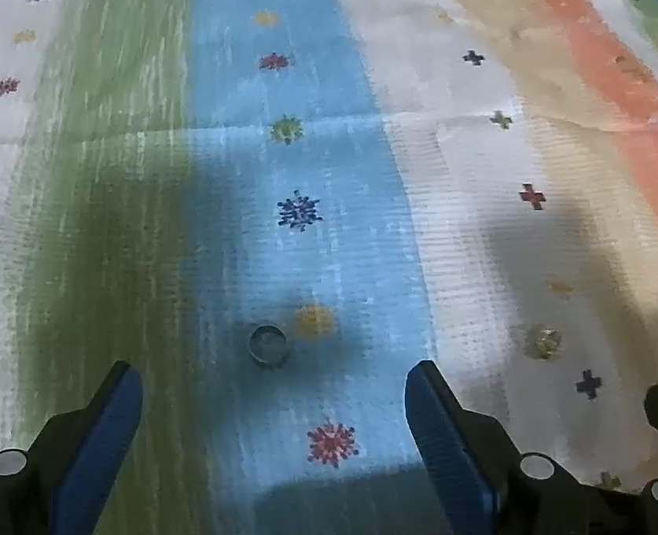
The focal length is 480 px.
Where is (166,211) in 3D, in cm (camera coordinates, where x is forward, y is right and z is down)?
(24.0, -8.4, -2.9)

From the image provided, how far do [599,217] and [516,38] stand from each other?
0.17m

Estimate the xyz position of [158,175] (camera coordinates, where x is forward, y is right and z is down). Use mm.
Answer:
(248, -92, -50)

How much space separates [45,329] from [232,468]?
10.9 centimetres

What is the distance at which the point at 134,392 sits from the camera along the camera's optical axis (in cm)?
11.0

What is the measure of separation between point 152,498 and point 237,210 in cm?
14.7

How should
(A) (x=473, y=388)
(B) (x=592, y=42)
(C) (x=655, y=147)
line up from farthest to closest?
(B) (x=592, y=42)
(C) (x=655, y=147)
(A) (x=473, y=388)

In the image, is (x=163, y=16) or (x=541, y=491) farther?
(x=163, y=16)

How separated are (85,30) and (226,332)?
0.25m

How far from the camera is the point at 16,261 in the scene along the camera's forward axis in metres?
0.21

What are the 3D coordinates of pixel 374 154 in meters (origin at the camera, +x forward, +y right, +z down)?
(0.272, 0.027, -0.064)

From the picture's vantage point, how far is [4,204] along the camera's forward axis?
0.22 m

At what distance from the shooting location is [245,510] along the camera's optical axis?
183 millimetres

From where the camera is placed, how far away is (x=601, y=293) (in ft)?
0.84

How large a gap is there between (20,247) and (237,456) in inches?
6.00

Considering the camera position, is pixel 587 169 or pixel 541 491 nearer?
pixel 541 491

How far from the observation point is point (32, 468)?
68mm

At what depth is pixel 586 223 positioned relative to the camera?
0.902ft

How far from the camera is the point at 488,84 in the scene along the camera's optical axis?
0.31 metres

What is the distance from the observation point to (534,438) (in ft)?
0.71

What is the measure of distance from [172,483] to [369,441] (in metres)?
0.09

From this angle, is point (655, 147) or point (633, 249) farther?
point (655, 147)

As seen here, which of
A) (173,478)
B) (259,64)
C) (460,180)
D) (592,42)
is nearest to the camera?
(173,478)
